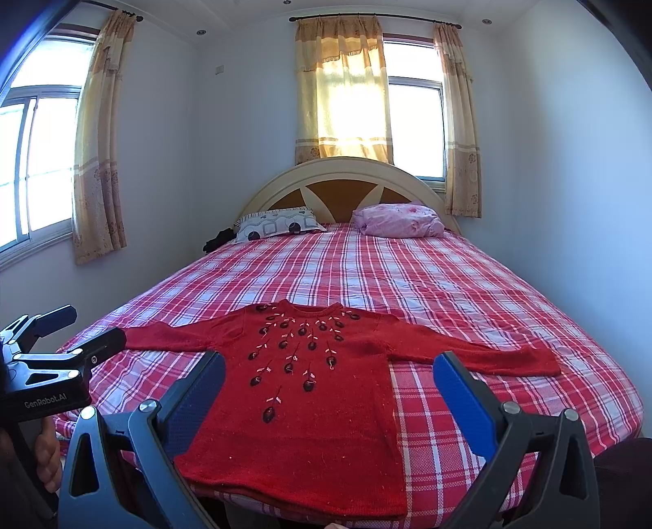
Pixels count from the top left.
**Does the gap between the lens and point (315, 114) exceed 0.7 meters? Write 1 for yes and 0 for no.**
1

